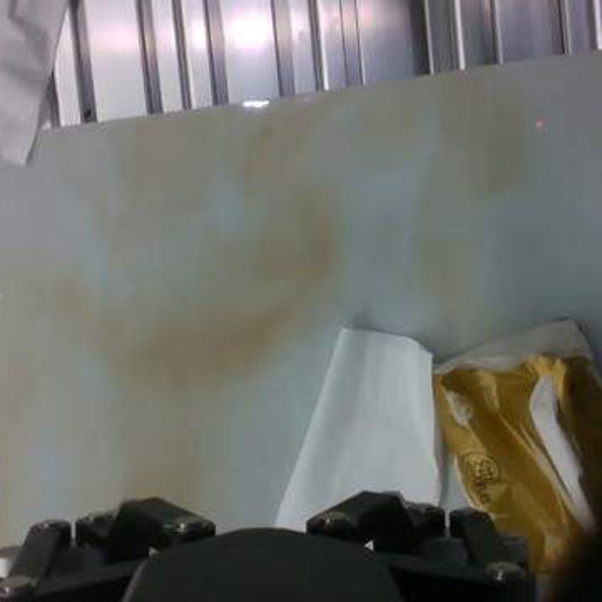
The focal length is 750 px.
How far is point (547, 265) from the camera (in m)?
0.44
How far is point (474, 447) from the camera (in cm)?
40.9
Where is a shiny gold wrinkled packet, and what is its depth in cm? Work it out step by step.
Location: (530, 420)
Edges: (492, 343), (579, 537)
Apparent span = √((579 - 492)² + (537 - 343)²) = 213 px
Actual span ≈ 11.2 cm
Depth = focal length × actual span / apparent span = 750 × 11.2 / 213 = 39.4 cm
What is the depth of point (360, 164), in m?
0.44
